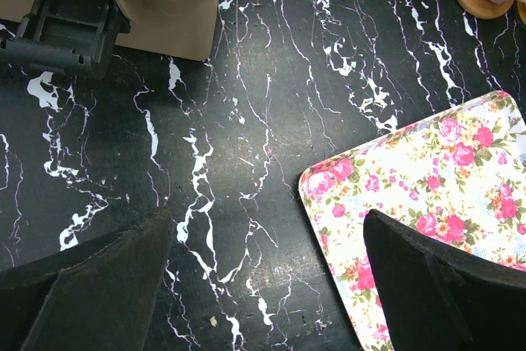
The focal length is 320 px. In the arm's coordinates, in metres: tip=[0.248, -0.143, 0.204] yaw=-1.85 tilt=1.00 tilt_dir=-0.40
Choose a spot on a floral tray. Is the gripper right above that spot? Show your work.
Floral tray: pixel (450, 174)
Where the gripper would land: (235, 212)
Offset right in the picture ~ 0.252 m
Offset up in the picture ~ 0.045 m
Picture right, in the arm's axes = (cos(yaw), sin(yaw)) = (cos(-1.85), sin(-1.85)) = (-0.276, -0.961)
Picture up, in the arm's axes = (-sin(yaw), cos(yaw)) = (0.961, -0.276)
Move = offset right * picture right + offset up * picture up = 0.252 * (-0.276, -0.961) + 0.045 * (0.961, -0.276) = (-0.026, -0.255) m
New position = tip + move = (0.248, -0.143) + (-0.026, -0.255) = (0.222, -0.398) m
Length of the move = sqrt((-0.026)**2 + (-0.255)**2) = 0.256 m
Lined up (within 0.02 m)? 0.256 >= 0.02, so no
